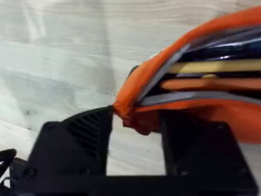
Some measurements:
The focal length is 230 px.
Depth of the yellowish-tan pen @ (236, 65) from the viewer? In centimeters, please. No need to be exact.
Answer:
21 centimeters
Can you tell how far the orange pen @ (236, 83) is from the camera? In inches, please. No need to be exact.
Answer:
8 inches
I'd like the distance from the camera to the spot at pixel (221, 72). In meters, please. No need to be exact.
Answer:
0.21 meters
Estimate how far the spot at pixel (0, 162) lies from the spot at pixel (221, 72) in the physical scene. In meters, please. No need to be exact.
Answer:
0.21 meters
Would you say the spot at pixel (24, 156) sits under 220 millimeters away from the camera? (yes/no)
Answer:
No
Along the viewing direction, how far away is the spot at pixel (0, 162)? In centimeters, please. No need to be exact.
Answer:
19 centimeters
